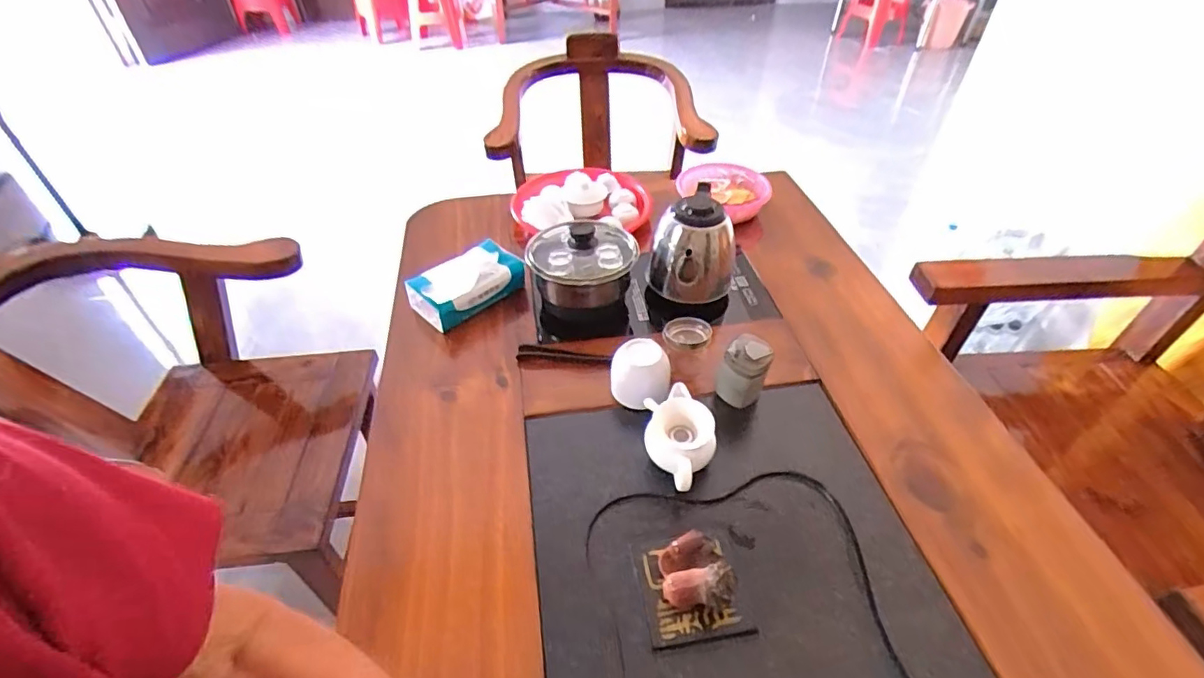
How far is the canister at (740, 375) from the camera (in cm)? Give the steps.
Edges: (757, 336), (728, 405)
Actual span ≈ 9.3 cm
Span in the image = √((757 - 728)² + (405 - 336)²) = 75 px
Focal length ≈ 550 px
Depth = focal length × actual span / span in the image = 550 × 9.3 / 75 = 68.2 cm
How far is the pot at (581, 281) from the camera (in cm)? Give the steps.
Edges: (581, 220), (581, 340)
Actual span ≈ 18.4 cm
Span in the image = 340 - 220 = 120 px
Depth = focal length × actual span / span in the image = 550 × 18.4 / 120 = 84.3 cm
